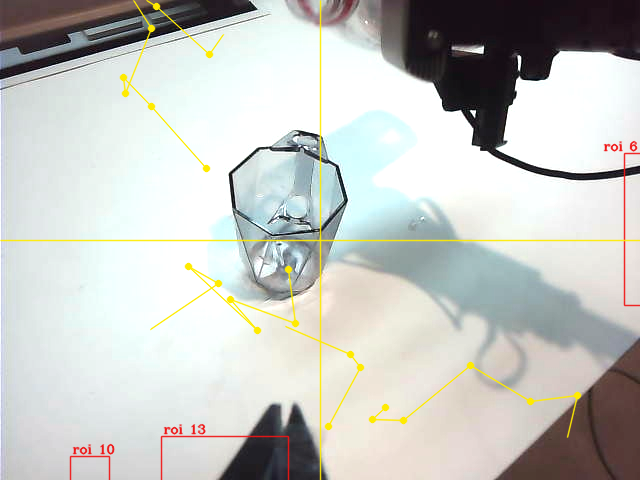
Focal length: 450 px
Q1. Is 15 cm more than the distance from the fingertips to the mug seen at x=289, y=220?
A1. nope

